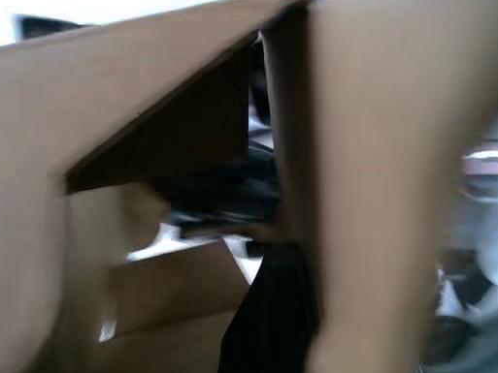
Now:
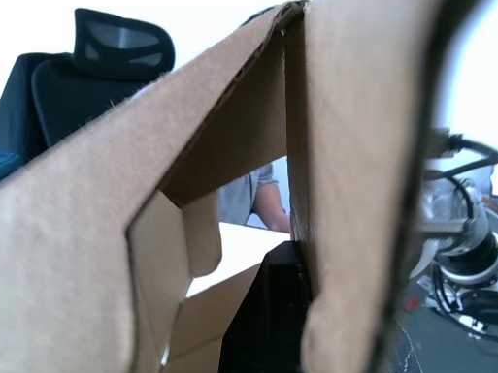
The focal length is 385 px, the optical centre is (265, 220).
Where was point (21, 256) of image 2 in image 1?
out of view
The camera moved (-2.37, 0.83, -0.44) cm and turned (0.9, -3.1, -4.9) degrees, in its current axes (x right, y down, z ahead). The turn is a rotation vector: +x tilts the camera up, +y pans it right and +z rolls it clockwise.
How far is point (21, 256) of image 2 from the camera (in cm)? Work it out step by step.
Same point in image 1: out of view, so can't triangulate
Depth: about 5.8 cm
